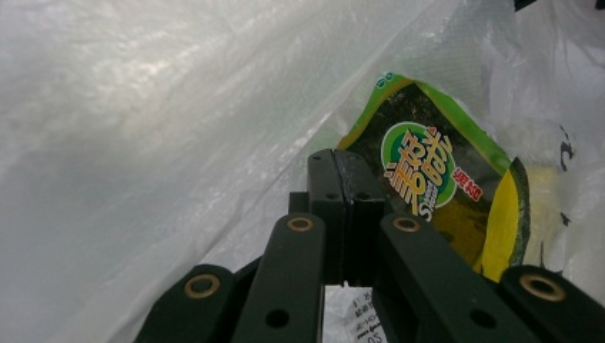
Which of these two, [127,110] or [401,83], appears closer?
[127,110]

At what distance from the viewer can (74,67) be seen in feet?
0.496

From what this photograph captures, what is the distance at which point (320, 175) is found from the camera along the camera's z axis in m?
0.095

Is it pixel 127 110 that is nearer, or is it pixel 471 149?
pixel 127 110

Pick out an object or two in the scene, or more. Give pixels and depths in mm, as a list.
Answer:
- packet [428,172]: 178 mm

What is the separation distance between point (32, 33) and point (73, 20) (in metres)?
0.019

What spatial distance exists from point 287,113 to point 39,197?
121 mm

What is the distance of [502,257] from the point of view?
171 mm

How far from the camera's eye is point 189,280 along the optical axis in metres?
0.060

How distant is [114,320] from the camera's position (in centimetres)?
11.9

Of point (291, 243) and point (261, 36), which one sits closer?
point (291, 243)

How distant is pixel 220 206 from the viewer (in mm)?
148

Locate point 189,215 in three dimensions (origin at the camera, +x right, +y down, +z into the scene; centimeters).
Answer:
(-5.2, 2.0, 14.2)

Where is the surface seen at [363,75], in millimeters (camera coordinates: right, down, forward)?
(40, -64, 206)

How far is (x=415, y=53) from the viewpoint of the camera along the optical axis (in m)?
0.234

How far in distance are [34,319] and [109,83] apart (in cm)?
10.6

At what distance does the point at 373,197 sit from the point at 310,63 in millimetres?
141

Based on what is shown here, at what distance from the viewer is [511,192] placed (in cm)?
18.8
